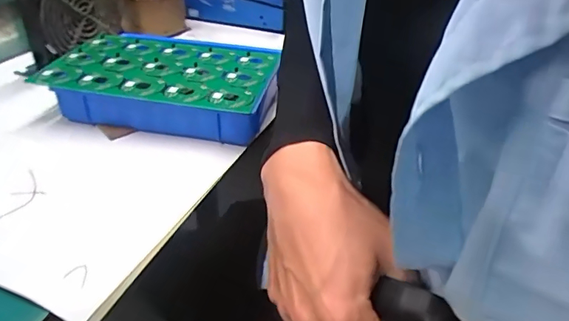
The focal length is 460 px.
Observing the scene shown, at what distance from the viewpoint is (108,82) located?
1.407 ft

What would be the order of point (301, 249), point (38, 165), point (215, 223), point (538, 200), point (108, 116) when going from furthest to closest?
point (215, 223) > point (108, 116) > point (38, 165) > point (301, 249) > point (538, 200)

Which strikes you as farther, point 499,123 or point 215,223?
point 215,223

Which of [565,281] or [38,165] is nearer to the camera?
[565,281]

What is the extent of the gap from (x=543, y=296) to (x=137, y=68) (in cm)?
40.2

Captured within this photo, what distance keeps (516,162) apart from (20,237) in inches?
14.04

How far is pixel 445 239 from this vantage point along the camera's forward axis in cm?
20.6

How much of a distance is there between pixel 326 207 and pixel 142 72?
10.73 inches

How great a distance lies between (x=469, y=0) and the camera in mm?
144

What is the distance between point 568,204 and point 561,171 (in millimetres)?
10

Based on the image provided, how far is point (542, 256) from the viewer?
0.496 feet

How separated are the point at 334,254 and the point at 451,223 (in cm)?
7.2

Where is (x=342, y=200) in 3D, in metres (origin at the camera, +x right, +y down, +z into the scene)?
(0.034, 0.023, 0.267)

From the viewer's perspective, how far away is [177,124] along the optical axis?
416 millimetres

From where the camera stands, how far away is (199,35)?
27.64 inches

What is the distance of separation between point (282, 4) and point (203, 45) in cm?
19.8

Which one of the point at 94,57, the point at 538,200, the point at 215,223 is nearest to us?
the point at 538,200

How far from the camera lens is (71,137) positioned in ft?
1.368

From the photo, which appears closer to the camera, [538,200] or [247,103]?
[538,200]

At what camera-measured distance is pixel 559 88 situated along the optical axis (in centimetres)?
12.5

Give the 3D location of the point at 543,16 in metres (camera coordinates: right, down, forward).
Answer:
(0.069, -0.038, 0.122)

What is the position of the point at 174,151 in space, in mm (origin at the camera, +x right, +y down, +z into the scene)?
(-112, -9, 466)

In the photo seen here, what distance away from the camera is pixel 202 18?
716 millimetres
